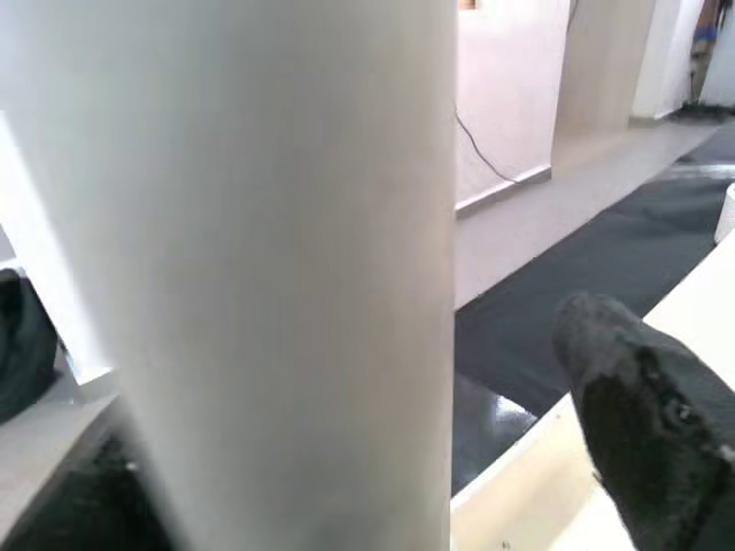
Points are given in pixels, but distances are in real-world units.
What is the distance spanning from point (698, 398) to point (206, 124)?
0.223 feet

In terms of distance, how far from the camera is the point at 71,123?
4.1 cm

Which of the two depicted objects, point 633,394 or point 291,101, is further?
point 633,394

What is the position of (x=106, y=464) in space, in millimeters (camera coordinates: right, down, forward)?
(-35, 26, 61)

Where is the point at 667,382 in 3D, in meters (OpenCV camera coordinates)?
(0.041, 0.015, 0.063)

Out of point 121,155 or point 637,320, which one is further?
point 637,320

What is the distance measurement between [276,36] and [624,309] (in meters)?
0.08

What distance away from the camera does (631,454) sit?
0.07m

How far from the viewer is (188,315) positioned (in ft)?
0.16

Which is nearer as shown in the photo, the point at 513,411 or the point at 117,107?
the point at 117,107

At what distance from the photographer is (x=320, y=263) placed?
0.05 meters

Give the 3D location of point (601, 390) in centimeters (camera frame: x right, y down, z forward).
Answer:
(3.8, 1.9, 7.5)

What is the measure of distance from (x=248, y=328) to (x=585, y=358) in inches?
2.42

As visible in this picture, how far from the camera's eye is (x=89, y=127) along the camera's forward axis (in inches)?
1.62

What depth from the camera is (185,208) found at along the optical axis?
42mm

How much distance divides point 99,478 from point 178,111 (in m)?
0.05

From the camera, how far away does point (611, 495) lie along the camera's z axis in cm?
7.6

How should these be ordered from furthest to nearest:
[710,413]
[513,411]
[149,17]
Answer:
[513,411] > [710,413] > [149,17]

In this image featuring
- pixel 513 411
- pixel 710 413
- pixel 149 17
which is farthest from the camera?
pixel 513 411

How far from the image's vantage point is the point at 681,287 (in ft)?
0.75

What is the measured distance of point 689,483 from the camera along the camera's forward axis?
0.198ft

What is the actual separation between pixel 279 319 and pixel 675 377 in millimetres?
55
